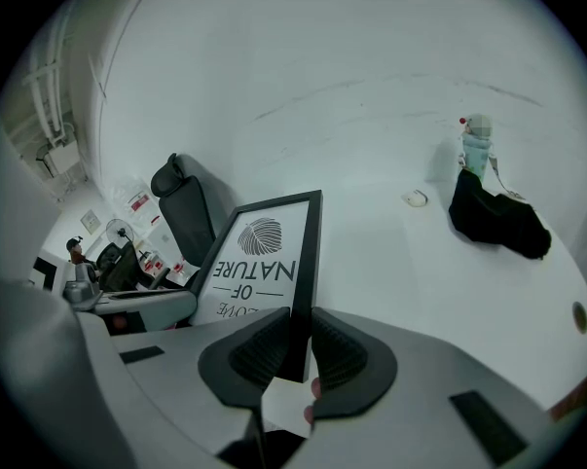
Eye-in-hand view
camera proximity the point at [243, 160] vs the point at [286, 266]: the point at [286, 266]
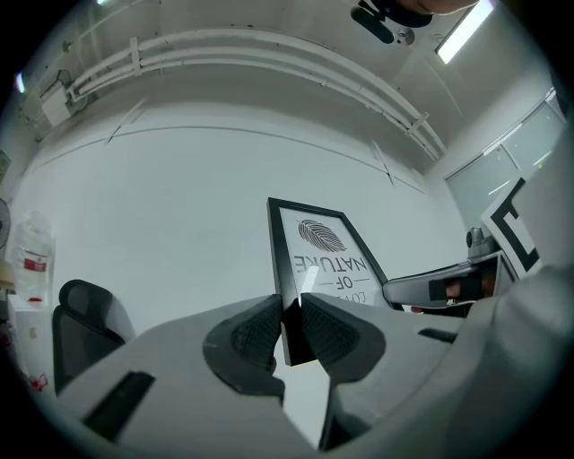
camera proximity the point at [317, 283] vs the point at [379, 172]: the point at [317, 283]
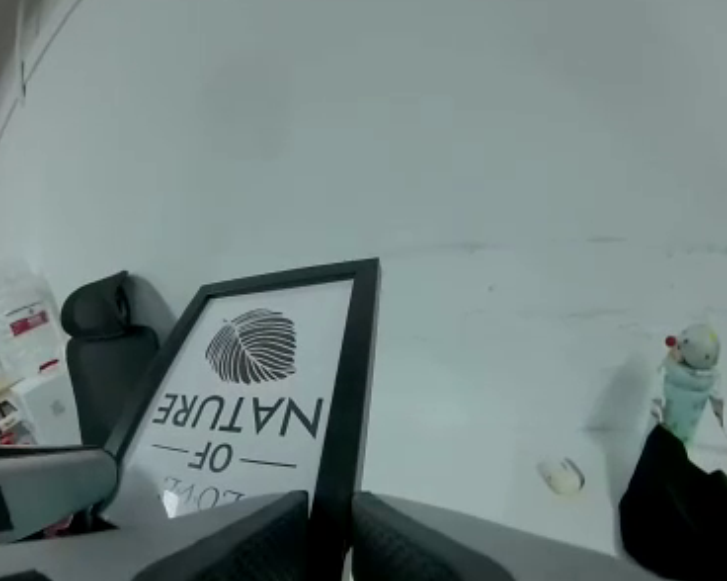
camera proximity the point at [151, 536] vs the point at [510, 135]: the point at [151, 536]
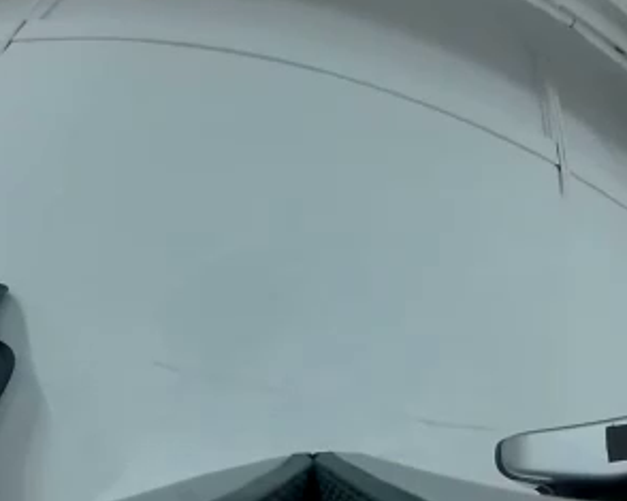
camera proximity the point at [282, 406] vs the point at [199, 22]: the point at [282, 406]
